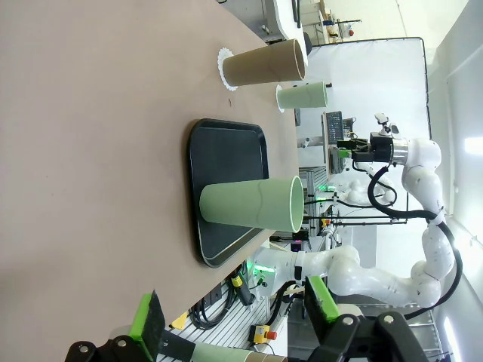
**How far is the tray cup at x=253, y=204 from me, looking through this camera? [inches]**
Maybe 15.9 in.

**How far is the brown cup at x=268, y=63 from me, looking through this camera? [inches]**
Maybe 19.2 in.

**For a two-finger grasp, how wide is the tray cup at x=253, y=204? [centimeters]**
Around 7.2 cm across.

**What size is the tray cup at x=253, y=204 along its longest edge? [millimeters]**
It measures roughly 174 mm.

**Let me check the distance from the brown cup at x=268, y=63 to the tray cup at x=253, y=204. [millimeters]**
Roughly 279 mm in a straight line.

